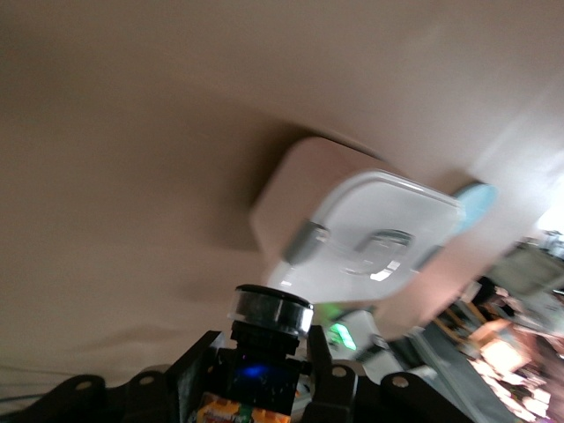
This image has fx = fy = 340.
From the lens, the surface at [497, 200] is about 98.3 cm away.
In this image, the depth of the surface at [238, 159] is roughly 48.2 cm.
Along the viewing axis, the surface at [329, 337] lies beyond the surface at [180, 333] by 33.6 cm.
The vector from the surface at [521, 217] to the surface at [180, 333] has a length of 115.7 cm.
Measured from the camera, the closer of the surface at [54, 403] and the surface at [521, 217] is the surface at [54, 403].
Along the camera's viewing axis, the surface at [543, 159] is 93.0 cm out.
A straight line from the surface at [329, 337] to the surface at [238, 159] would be 76.7 cm long.
